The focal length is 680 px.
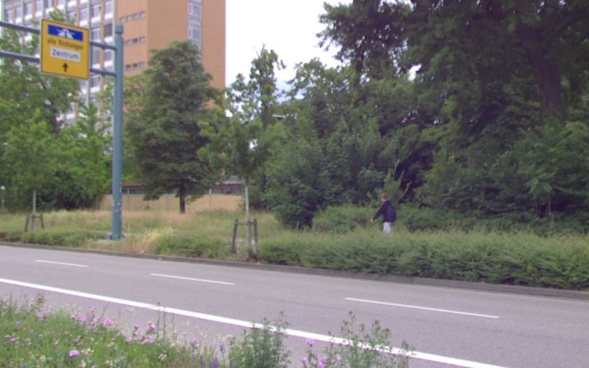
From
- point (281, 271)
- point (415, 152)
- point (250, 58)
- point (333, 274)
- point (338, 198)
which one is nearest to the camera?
point (333, 274)

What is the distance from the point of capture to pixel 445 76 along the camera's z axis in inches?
843

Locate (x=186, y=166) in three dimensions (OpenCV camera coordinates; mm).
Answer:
(-6225, -1000, 40479)

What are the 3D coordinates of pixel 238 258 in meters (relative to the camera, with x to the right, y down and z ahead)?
(-1.53, 2.04, 19.37)

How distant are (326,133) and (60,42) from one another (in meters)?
12.9

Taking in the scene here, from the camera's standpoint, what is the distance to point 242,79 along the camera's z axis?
147 ft

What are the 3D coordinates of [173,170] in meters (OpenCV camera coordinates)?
(-7.03, -0.76, 40.57)

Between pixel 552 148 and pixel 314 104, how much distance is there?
15906mm

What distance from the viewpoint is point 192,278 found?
1558 cm

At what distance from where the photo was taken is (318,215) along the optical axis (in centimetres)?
2970

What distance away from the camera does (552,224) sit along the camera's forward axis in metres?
19.2

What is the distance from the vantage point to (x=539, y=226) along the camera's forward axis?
63.7 ft

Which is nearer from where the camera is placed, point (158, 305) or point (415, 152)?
point (158, 305)

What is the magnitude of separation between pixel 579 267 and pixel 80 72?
702 inches

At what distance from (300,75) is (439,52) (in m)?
21.4

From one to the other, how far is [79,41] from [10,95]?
31724 millimetres

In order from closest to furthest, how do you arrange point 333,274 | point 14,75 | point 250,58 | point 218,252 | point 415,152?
1. point 333,274
2. point 218,252
3. point 415,152
4. point 250,58
5. point 14,75

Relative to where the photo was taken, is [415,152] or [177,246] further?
[415,152]

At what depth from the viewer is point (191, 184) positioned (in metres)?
41.8

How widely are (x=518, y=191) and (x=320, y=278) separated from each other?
7.95 m

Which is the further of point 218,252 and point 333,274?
point 218,252

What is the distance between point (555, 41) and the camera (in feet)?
71.0

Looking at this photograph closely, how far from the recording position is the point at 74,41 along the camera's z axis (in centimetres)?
2368
